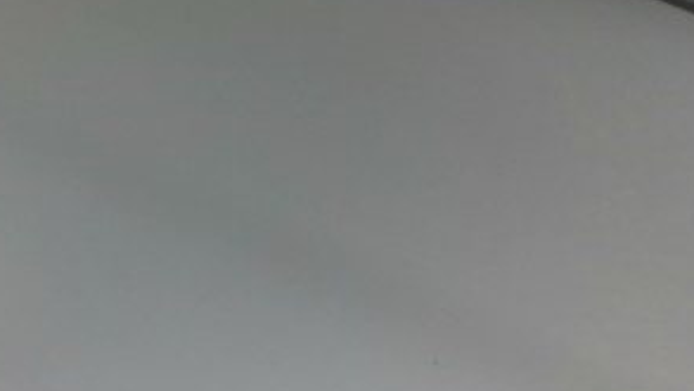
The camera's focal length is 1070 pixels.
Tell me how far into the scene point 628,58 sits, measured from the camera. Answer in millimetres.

536 mm.

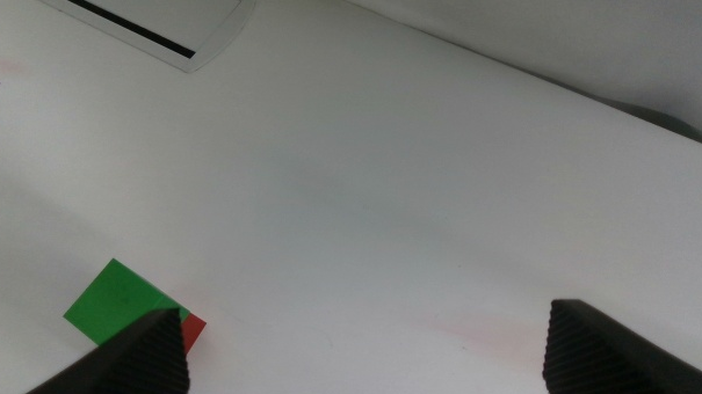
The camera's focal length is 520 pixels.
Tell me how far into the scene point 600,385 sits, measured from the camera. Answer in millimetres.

96 mm.

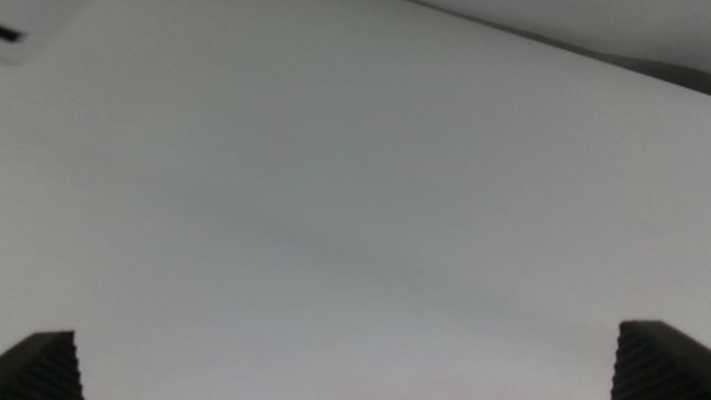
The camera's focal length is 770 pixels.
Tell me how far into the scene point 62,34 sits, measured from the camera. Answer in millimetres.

557 mm.

